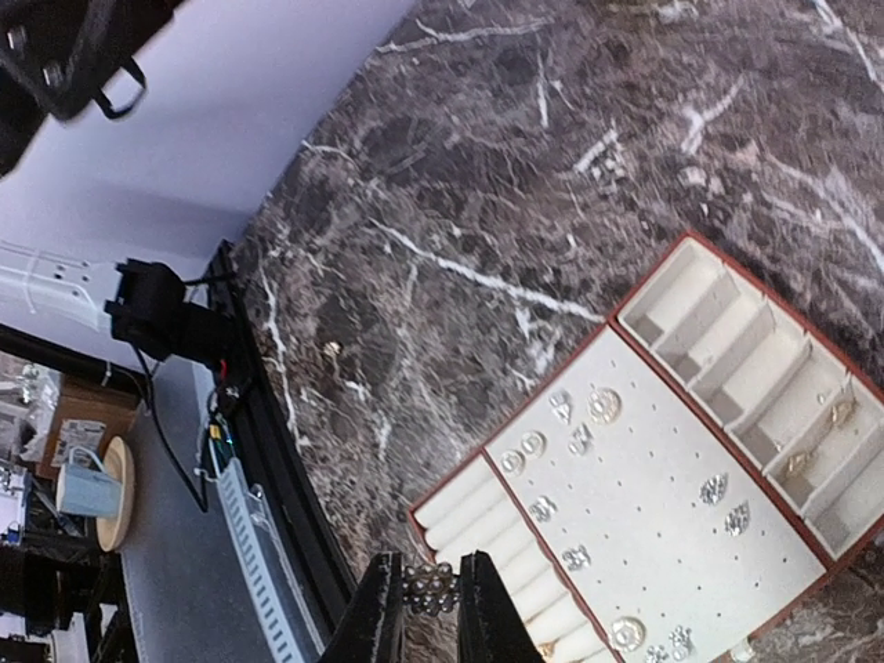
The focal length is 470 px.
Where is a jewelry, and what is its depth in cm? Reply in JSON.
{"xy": [605, 404], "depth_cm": 19.9}
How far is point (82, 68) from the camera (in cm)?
11.3
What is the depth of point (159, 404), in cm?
63.8
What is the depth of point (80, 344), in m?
0.615
